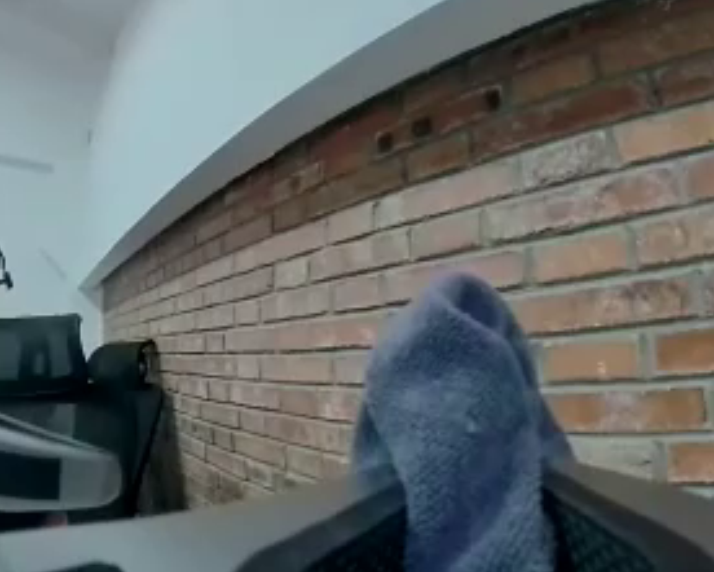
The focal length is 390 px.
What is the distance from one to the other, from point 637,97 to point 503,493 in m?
0.448

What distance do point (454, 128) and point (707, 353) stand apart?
432 mm

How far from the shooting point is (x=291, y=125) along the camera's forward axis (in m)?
0.667

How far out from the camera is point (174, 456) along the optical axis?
4.276 feet

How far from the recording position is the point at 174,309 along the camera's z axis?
128.2 centimetres

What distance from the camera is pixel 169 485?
1382 mm

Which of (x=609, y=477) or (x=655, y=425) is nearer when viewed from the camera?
(x=609, y=477)

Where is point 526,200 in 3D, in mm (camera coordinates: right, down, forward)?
(198, -104, 430)

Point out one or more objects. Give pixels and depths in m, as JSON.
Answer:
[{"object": "cloth", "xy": [461, 495], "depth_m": 0.084}]

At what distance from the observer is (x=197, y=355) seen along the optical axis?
112.4 centimetres

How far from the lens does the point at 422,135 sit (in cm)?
55.7

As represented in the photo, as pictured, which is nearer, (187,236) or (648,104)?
(648,104)

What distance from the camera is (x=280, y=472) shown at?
0.806 metres

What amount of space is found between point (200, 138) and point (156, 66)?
726 millimetres

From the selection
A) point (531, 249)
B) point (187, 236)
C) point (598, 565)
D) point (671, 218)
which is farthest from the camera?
point (187, 236)

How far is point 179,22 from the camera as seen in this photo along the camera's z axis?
1154mm

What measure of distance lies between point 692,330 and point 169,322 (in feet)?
4.556

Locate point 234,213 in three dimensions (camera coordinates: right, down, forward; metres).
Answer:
(-0.306, -0.173, 0.992)
